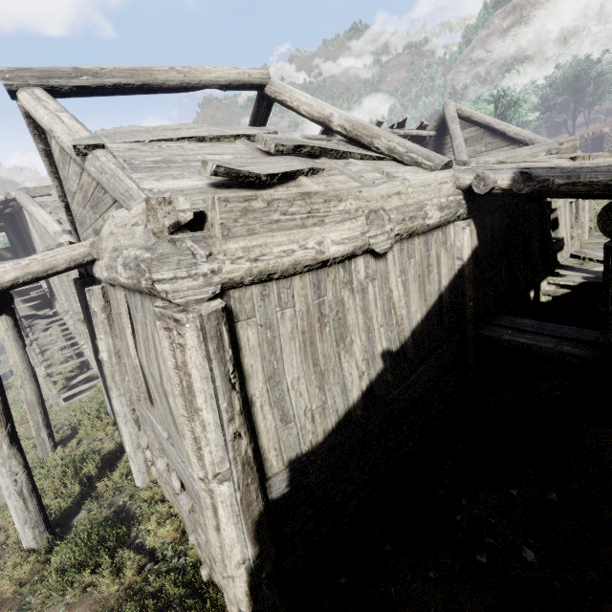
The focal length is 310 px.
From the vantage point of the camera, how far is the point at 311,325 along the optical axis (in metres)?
3.47

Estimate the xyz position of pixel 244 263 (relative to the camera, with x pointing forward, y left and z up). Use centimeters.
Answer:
(279, 56, 39)

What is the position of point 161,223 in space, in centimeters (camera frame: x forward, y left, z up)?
(264, 125, 71)

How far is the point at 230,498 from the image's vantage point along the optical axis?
8.64ft

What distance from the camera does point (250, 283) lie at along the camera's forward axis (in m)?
2.95

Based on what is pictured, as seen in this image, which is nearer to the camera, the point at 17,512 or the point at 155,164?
the point at 155,164

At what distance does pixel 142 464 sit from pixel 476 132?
15979 mm

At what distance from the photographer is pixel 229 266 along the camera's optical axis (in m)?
2.71

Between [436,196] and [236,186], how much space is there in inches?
127

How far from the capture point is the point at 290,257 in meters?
3.06

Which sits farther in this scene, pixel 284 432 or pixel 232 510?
pixel 284 432

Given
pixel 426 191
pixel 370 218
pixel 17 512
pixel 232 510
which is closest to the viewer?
pixel 232 510

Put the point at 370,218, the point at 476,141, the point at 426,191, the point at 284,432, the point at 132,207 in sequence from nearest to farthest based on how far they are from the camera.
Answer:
the point at 132,207 → the point at 284,432 → the point at 370,218 → the point at 426,191 → the point at 476,141

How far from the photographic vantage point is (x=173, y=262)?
2445 millimetres

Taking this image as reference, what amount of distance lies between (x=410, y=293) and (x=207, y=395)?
3349mm

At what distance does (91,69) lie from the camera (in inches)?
217

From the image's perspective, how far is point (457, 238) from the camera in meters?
5.34

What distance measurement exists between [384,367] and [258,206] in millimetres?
2747

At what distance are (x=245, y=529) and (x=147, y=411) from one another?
118 inches

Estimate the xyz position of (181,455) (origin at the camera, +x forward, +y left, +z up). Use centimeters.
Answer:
(370, 151, -181)

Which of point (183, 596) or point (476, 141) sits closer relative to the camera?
point (183, 596)

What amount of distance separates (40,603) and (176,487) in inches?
116

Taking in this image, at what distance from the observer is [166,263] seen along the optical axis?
2.42 m
